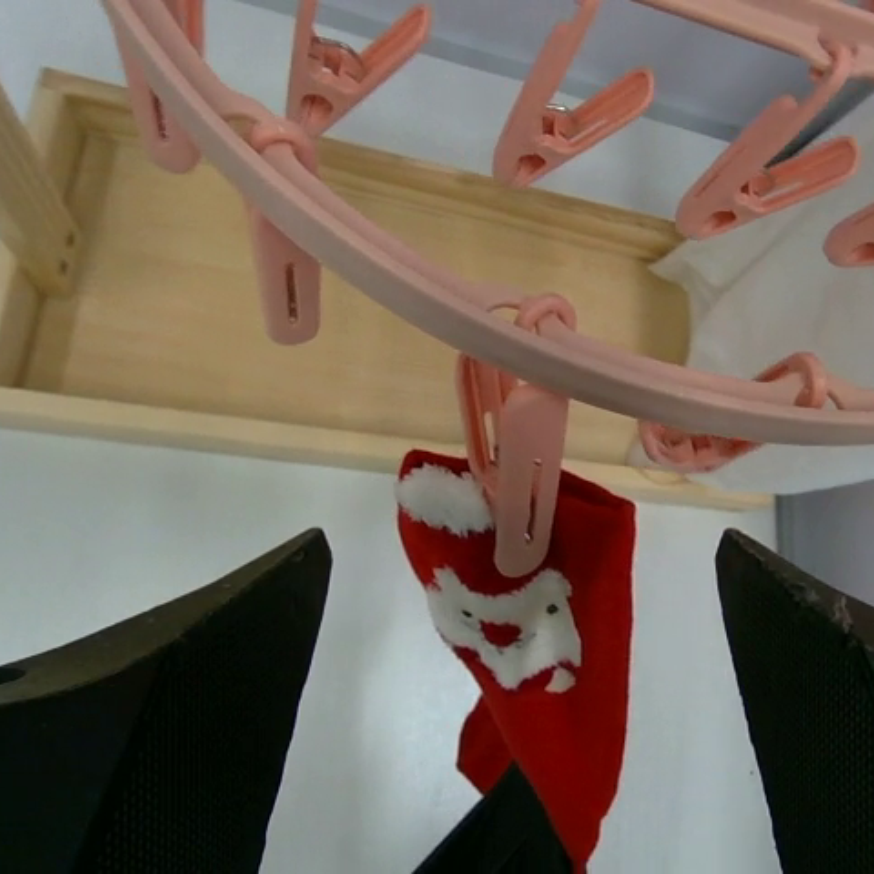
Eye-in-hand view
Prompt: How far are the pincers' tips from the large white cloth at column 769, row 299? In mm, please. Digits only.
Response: 439

